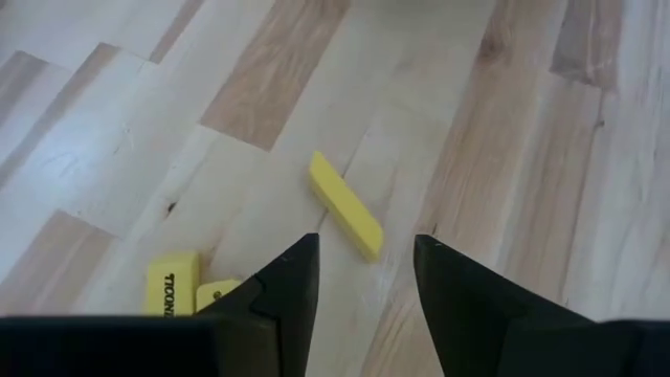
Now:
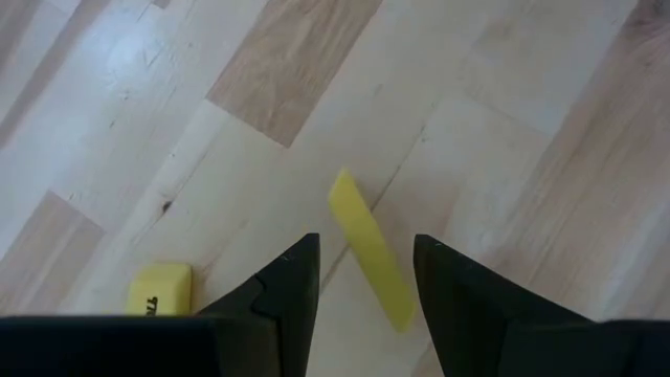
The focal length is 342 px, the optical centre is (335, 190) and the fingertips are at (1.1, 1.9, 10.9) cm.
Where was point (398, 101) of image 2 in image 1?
[346, 112]
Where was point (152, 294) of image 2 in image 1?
[169, 273]
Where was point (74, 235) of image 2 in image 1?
[84, 242]
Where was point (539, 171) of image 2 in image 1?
[445, 149]
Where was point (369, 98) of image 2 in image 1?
[325, 112]
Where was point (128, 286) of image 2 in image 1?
[143, 274]
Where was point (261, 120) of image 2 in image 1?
[245, 135]
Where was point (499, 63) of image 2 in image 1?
[408, 84]
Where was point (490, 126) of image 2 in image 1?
[409, 123]
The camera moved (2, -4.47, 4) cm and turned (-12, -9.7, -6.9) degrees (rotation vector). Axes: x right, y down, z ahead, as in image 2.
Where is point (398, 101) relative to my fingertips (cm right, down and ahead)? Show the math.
In image 1: (346, 112)
Lens distortion: small
Corrected for the turn = (346, 112) rotated by (12, 9.7, 6.9) degrees = (423, 35)
Disparity in y = 35 - 101 = -66 px
Pixels from centre = 35 - 190 = -155 px
Depth = (focal length * move down - pixels from centre * move ahead) / disparity = (342 * (-4.47) - (-155) * 4) / (-66) = (-1528.74 - (-620)) / (-66) = -908.74 / (-66) = 13.8 cm
Right of the camera = (x - centre x) * depth / focal length = (398 - 335) * 13.8 / 342 = 2.5 cm
Down from the camera = (y - centre y) * depth / focal length = (101 - 190) * 13.8 / 342 = -3.6 cm
From the fingertips = (right, down, depth) - fingertips = (2.5, -3.6, 13.8) - (1.1, 1.9, 10.9) = (1.4, -5.5, 2.9) cm
If I closed now, would that point be between the fingertips? no
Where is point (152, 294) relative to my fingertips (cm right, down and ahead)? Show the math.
In image 1: (169, 273)
Lens distortion: small
Corrected for the turn = (169, 273) rotated by (12, 9.7, 6.9) degrees = (235, 182)
Disparity in y = 182 - 294 = -112 px
Pixels from centre = 182 - 190 = -8 px
Depth = (focal length * move down - pixels from centre * move ahead) / disparity = (342 * (-4.47) - (-8) * 4) / (-112) = (-1528.74 - (-32)) / (-112) = -1496.74 / (-112) = 13.4 cm
Right of the camera = (x - centre x) * depth / focal length = (152 - 335) * 13.4 / 342 = -7.2 cm
Down from the camera = (y - centre y) * depth / focal length = (294 - 190) * 13.4 / 342 = 4.1 cm
From the fingertips = (right, down, depth) - fingertips = (-7.2, 4.1, 13.4) - (1.1, 1.9, 10.9) = (-8.3, 2.2, 2.5) cm
If I closed now, would that point be between the fingertips? no
